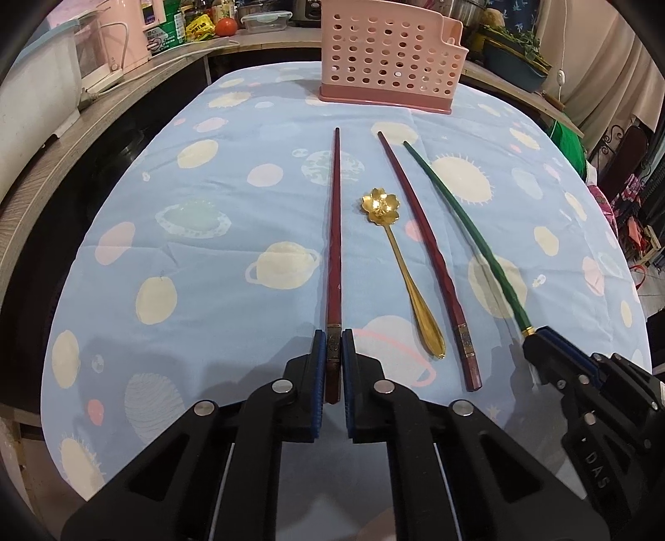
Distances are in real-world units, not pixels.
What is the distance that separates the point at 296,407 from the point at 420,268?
0.12 m

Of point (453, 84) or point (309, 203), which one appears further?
point (453, 84)

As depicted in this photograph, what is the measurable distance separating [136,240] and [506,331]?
277 mm

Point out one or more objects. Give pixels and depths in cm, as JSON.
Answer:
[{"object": "faceted red chopstick", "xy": [334, 232], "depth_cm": 16.4}]

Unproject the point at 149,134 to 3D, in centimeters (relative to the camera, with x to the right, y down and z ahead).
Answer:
(-39.6, -29.1, 38.6)

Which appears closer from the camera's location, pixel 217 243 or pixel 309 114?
pixel 217 243

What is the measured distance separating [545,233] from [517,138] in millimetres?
208

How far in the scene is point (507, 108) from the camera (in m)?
0.37

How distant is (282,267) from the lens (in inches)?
5.98

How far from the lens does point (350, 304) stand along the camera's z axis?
0.14 metres

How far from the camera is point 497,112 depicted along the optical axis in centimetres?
32.7

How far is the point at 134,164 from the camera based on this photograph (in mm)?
208

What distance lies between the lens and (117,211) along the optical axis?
6.78 inches

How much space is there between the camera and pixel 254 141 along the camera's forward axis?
21.8 centimetres

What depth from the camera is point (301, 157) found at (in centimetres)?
20.6

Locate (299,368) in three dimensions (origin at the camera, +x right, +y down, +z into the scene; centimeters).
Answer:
(-1.3, 3.7, 9.1)

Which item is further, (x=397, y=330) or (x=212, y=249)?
(x=212, y=249)

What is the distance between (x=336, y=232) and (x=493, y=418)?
154mm
